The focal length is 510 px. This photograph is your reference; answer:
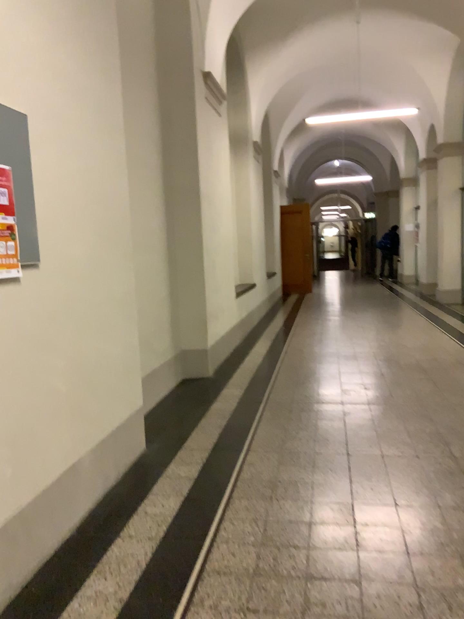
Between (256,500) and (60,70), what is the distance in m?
2.22

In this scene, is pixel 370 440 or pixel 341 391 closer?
pixel 370 440

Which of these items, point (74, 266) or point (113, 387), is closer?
point (74, 266)

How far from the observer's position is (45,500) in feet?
6.95

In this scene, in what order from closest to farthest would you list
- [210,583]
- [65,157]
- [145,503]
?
[210,583] → [65,157] → [145,503]

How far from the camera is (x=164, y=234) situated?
484cm

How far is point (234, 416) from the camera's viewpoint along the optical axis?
387 cm

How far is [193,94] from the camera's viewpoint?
4898 mm

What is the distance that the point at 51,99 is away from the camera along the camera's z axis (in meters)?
2.21

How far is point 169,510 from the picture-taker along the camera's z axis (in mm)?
2504

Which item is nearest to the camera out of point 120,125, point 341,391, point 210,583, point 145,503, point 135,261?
point 210,583

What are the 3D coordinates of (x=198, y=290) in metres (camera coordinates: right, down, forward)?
(-0.32, -0.12, 4.96)

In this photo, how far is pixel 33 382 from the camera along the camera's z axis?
2.05 meters

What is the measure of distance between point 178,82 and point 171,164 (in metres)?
0.76

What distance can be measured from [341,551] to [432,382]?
2794 millimetres

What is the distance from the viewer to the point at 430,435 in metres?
3.35

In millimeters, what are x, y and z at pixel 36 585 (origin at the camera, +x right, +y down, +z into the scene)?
(-749, 1085, 1972)

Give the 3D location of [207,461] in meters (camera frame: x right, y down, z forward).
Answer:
(-0.14, 0.95, 3.06)

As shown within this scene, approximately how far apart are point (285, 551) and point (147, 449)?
139 centimetres

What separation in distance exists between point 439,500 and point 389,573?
695mm

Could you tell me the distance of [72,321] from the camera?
2.37 meters

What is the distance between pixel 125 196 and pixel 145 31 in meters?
1.82

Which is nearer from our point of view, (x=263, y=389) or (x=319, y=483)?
(x=319, y=483)
